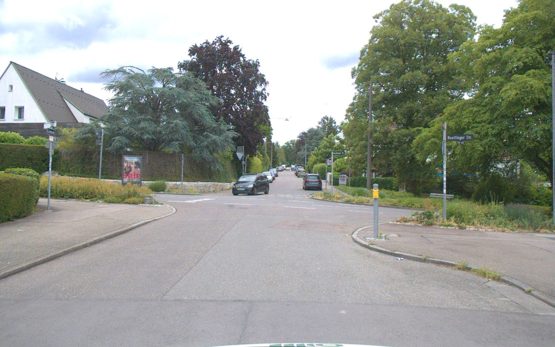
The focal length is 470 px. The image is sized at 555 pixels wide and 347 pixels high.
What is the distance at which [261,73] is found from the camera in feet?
189

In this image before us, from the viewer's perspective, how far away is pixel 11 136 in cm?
4006

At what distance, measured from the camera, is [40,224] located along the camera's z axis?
41.0 ft

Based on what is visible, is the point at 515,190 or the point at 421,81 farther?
the point at 421,81

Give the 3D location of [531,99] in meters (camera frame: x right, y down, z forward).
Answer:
(13.16, -3.57, 24.67)

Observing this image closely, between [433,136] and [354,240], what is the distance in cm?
2166

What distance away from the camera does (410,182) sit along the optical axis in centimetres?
4268

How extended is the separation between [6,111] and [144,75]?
16.6 m

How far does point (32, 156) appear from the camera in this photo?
36139mm

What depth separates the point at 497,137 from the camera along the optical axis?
26403 mm

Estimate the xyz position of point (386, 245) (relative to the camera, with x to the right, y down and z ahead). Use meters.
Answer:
(2.14, 1.45, 9.55)

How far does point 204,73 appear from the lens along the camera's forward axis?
57.5 meters

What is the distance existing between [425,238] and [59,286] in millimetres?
7649

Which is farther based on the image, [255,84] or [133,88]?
[255,84]

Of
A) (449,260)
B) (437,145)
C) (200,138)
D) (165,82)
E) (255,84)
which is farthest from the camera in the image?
(255,84)

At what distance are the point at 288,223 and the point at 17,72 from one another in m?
44.3

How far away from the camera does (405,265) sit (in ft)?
25.7

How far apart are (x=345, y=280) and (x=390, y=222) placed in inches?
356

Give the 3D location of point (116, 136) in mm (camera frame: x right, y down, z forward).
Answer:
(-13275, -2657, 37530)

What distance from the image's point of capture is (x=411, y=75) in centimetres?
3783

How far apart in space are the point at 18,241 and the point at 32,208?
16.0ft

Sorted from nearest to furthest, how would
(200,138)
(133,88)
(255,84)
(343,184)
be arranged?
1. (133,88)
2. (200,138)
3. (343,184)
4. (255,84)

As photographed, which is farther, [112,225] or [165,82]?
[165,82]
